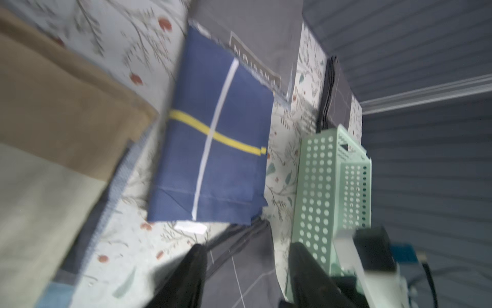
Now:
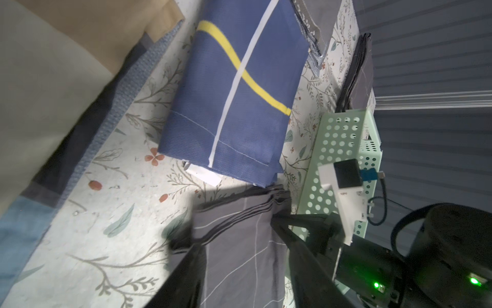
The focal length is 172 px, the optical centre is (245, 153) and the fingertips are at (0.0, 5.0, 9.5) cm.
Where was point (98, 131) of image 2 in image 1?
[100, 219]
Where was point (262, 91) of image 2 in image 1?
[234, 142]
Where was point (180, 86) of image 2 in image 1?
[159, 166]
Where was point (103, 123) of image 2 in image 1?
[102, 213]
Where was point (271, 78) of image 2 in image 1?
[241, 129]
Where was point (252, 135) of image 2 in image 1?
[231, 181]
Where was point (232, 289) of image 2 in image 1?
out of view
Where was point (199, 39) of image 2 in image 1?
[170, 126]
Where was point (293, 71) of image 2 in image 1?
[261, 117]
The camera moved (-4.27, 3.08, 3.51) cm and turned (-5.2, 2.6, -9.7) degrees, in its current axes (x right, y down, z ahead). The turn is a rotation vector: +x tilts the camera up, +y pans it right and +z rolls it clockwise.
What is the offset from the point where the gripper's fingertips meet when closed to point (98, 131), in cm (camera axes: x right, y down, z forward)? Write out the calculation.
Match in image 1: (100, 219)
Lens distortion: small, but non-square pixels can throw off triangulation
Estimated depth ~ 11.3 cm
Right of the camera = (x - centre x) * depth / focal length = (98 - 245) * 11.3 / 172 = -9.7 cm
Down from the camera = (y - centre y) * depth / focal length = (131 - 153) * 11.3 / 172 = -1.4 cm
Offset = (right, down, depth) - fingertips = (-9.7, -1.4, 11.3) - (0.0, 5.0, 9.5) = (-9.7, -6.4, 1.8) cm
Would closing now pinch that exact spot? no
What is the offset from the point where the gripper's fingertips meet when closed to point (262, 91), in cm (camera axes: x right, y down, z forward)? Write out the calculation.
Match in image 1: (234, 142)
Lens distortion: small, but non-square pixels can throw off triangulation
Estimated depth ~ 20.6 cm
Right of the camera ~ 2.0 cm
Down from the camera ~ -7.0 cm
Offset = (right, down, depth) - fingertips = (2.0, -7.0, 20.6) - (0.0, 5.0, 9.5) = (2.0, -12.0, 11.1) cm
Would closing now pinch that exact spot? no
